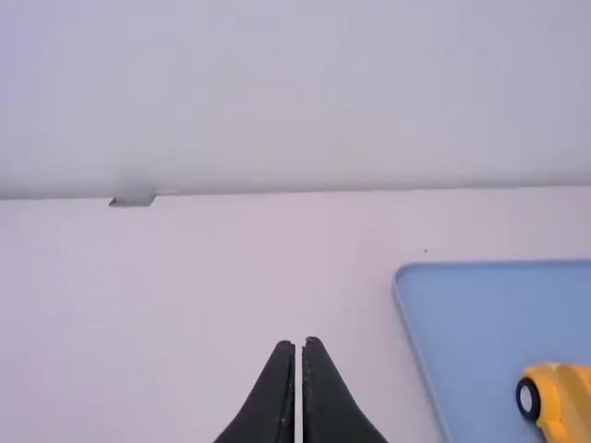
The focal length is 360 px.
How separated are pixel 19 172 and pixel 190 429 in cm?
53.2

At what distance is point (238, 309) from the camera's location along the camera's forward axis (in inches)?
14.27

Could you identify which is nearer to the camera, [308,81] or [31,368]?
[31,368]

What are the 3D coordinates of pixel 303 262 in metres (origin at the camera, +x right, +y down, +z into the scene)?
(0.008, 0.043, 0.425)

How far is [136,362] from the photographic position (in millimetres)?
311

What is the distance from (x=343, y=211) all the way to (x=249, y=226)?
0.14 meters

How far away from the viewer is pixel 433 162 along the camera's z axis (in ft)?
1.92

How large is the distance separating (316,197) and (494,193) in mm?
282

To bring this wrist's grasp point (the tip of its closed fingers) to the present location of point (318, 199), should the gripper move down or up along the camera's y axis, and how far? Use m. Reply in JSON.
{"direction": "up", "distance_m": 0.074}

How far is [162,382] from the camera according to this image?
295mm

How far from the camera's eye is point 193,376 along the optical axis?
30.0 cm

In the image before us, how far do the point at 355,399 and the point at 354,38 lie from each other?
17.37 inches

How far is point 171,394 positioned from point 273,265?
7.01 inches

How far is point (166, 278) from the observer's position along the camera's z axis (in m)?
0.40

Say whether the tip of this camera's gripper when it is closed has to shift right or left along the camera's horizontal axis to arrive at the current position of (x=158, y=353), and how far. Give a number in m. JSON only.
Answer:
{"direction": "left", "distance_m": 0.123}

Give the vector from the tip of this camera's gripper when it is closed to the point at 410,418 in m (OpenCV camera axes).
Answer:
(0.084, 0.109, 0.173)

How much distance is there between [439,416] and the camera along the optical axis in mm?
264

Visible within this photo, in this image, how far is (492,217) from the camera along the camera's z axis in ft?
1.66

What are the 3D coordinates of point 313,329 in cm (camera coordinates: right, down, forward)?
(1.6, 9.8, 34.0)

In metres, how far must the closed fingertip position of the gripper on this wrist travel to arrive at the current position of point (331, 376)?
0.03

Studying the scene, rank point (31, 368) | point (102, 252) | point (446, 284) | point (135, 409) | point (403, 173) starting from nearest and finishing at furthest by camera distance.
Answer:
point (135, 409) < point (31, 368) < point (446, 284) < point (102, 252) < point (403, 173)

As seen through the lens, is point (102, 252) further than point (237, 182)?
No

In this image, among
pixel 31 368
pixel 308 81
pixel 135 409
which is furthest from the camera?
pixel 308 81

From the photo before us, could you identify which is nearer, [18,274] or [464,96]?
[18,274]

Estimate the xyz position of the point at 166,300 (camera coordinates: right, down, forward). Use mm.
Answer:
(-135, 77, 374)

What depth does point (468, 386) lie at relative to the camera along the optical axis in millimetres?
285

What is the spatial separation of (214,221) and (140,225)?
10.1 cm
